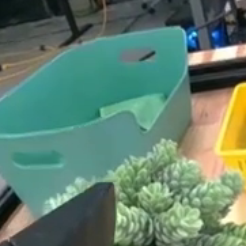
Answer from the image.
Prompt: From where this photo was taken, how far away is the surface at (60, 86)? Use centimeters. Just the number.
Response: 62.8

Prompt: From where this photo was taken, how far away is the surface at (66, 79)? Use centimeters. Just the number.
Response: 63.9

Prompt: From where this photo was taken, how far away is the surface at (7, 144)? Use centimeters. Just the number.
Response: 43.1

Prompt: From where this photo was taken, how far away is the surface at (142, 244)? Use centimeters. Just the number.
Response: 22.6

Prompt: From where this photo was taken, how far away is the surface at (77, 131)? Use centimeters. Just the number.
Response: 39.5

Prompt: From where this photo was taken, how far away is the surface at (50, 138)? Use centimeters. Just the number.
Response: 40.6

